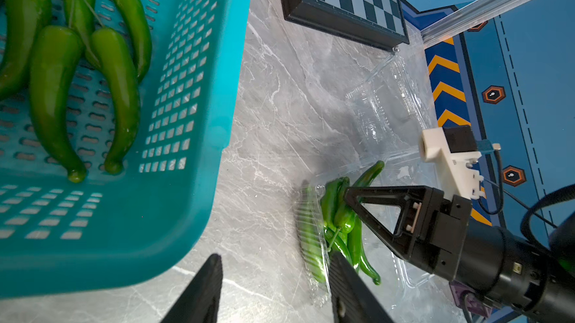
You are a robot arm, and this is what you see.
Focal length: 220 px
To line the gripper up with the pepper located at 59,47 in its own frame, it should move 14.6 cm left and 7.5 cm up.
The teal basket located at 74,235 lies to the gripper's left.
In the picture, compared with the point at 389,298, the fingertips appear higher.
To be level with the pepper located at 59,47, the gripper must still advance 9.5 cm.
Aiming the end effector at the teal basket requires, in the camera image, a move up.
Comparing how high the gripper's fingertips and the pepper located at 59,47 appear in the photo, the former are lower.
